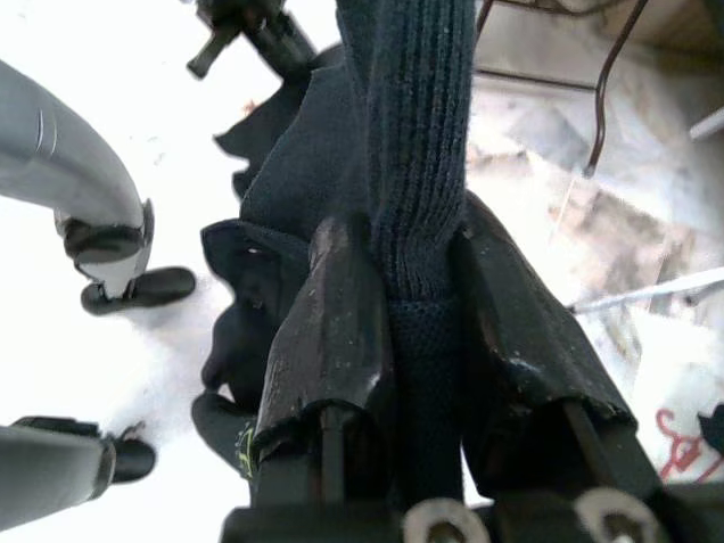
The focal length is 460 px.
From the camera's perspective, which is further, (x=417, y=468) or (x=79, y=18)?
(x=79, y=18)

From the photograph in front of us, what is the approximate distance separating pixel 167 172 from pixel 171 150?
0.047 meters

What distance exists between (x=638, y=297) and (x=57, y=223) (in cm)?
100.0

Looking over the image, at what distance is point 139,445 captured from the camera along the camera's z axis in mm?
715

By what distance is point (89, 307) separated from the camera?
0.747 m

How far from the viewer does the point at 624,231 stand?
1.127 metres

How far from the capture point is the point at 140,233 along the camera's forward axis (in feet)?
1.618

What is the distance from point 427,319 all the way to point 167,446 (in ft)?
2.623

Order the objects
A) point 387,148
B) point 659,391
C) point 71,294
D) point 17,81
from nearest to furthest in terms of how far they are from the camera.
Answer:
point 387,148 → point 17,81 → point 71,294 → point 659,391

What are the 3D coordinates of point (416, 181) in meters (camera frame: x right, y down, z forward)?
(0.008, -0.013, 0.063)

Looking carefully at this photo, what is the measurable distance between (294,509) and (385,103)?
2.09 inches

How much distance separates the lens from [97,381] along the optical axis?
739 millimetres

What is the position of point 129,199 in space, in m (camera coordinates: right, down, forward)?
(-0.231, -0.071, 0.450)

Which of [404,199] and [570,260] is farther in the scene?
[570,260]

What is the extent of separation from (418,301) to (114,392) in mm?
813

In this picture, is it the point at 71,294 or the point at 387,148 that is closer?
the point at 387,148

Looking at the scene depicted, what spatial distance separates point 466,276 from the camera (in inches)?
2.63

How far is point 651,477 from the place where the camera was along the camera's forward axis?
0.213ft

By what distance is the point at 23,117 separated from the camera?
30.2cm

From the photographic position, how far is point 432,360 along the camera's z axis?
0.067m

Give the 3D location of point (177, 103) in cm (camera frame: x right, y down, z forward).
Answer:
(-37.1, -33.8, 90.6)

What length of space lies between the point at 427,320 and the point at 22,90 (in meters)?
0.358

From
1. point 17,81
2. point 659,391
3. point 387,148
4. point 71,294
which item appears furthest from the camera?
point 659,391
